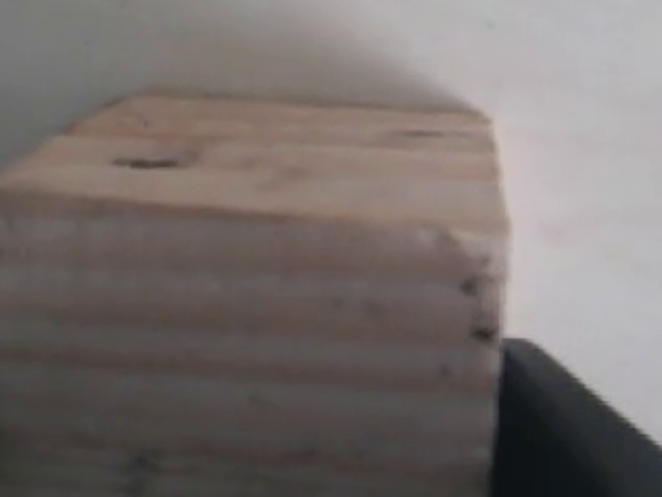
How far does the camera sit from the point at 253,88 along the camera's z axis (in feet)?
0.456

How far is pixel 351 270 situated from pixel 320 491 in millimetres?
22

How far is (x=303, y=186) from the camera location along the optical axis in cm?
9.9

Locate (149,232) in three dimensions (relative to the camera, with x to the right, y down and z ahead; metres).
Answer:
(-0.017, -0.001, 0.093)

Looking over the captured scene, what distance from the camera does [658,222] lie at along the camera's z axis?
138mm

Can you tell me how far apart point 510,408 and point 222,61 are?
0.061 meters

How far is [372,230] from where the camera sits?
0.091m

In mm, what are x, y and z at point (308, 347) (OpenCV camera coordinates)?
(-2, 9, 95)

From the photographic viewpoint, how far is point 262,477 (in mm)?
99

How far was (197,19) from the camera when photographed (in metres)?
0.137

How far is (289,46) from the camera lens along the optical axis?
136 millimetres

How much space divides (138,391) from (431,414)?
0.027 meters

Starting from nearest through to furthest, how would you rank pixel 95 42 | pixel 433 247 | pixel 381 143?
pixel 433 247 → pixel 381 143 → pixel 95 42

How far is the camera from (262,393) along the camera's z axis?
9.7cm

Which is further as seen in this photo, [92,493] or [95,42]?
[95,42]

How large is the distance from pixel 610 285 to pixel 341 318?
0.060 meters

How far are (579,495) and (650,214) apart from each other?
55mm

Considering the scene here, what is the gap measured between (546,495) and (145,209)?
0.150 feet

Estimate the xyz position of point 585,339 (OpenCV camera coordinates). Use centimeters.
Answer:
(3.4, 1.2, 14.5)

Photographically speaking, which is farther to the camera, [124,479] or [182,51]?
[182,51]

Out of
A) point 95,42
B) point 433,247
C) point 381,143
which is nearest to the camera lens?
point 433,247

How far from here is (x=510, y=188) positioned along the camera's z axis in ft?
0.457

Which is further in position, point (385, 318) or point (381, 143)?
point (381, 143)
